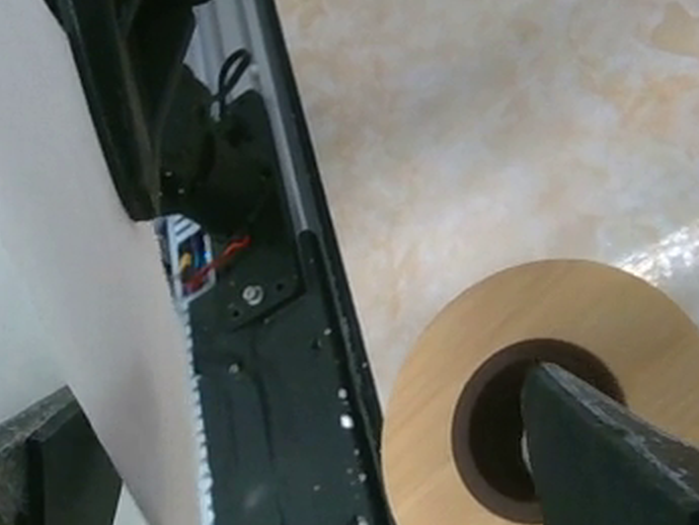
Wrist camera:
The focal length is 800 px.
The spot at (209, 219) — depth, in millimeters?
564 mm.
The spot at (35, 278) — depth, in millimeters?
123 mm.
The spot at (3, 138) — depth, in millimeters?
124 mm.
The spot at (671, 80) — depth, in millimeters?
435 mm.
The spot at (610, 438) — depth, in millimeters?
105 mm.
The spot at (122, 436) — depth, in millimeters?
131 mm.
